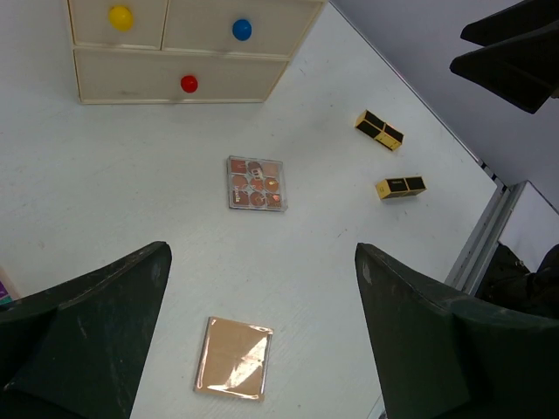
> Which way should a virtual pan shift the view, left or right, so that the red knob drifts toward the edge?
right
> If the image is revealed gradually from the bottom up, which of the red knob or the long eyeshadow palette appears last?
the red knob
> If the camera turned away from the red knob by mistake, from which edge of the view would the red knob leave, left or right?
left
